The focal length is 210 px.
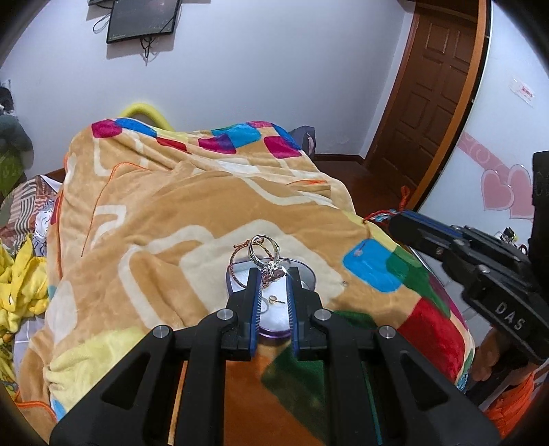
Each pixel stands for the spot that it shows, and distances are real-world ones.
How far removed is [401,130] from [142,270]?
2.12 metres

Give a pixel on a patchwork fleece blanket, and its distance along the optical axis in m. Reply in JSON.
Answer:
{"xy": [171, 206], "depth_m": 0.290}

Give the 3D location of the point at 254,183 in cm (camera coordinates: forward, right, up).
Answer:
(38.2, -3.8, 6.9)

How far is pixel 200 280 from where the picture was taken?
9.28 inches

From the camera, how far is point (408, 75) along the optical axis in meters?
1.30

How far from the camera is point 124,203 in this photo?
327 mm

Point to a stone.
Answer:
(271, 265)

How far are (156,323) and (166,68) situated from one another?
132.8 centimetres

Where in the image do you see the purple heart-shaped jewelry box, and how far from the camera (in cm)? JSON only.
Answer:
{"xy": [275, 314], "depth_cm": 20.2}

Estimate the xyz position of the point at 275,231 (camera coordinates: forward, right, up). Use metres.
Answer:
(0.324, 0.000, -0.015)

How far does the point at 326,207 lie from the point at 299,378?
0.31m

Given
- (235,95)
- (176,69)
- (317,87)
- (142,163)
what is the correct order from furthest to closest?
(317,87)
(235,95)
(176,69)
(142,163)

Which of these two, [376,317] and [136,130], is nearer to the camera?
[376,317]

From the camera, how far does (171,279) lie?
22.2cm

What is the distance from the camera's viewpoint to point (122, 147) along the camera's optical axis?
1.360 ft

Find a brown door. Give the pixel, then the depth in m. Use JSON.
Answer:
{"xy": [432, 99], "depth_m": 1.188}

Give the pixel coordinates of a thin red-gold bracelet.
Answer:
(237,261)

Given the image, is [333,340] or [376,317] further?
[376,317]

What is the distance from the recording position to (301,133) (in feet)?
4.61

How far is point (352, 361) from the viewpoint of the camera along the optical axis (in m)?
0.05

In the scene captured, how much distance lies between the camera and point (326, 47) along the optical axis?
1.14 m

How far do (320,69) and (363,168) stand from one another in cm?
119.6
